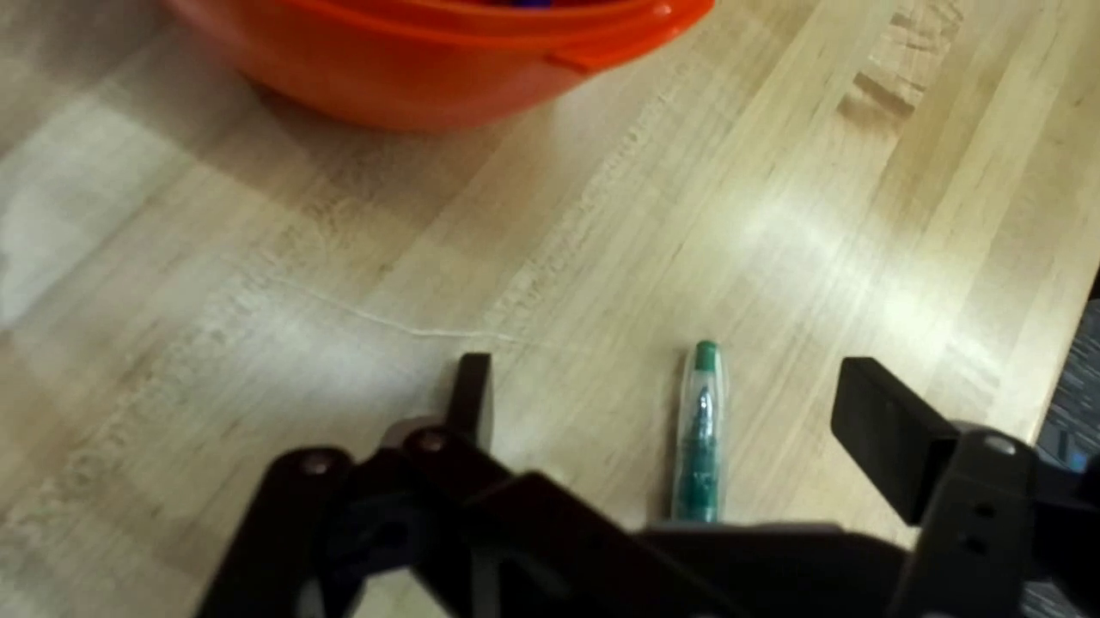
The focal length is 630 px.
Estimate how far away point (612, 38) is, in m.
0.104
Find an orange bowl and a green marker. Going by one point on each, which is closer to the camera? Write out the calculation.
Orange bowl: at (412, 76), depth ≈ 10.8 cm
Green marker: at (699, 433), depth ≈ 17.8 cm
Comparison: 10.8 < 17.8
Closer to the camera: orange bowl
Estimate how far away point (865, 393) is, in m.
0.145
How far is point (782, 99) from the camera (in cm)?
21.8
